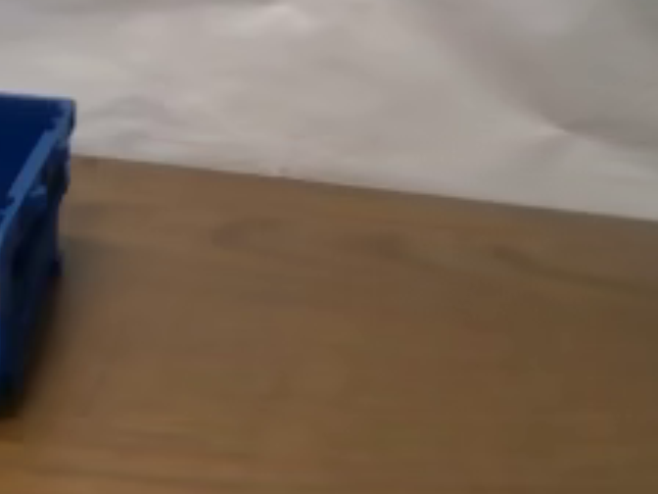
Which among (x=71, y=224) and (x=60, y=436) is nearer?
(x=60, y=436)

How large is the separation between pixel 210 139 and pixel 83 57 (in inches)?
3.63

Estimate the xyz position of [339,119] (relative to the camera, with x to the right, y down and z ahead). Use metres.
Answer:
(0.004, -0.078, 0.603)

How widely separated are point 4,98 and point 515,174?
1.063 feet

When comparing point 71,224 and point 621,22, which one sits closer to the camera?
point 71,224

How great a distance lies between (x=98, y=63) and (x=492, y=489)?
34.7cm

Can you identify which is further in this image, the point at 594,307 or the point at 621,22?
the point at 621,22

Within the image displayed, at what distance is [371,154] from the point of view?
616mm

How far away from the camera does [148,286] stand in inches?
18.95

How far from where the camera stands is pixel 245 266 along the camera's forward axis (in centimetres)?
51.6

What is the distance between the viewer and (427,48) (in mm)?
586

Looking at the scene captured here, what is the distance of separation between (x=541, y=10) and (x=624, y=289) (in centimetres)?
16.6

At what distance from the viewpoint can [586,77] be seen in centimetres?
60.1

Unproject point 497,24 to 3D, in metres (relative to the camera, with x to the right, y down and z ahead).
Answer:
(0.095, -0.128, 0.582)

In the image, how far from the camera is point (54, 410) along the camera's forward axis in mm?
380

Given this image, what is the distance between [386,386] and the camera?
0.435 meters

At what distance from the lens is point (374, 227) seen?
1.909ft
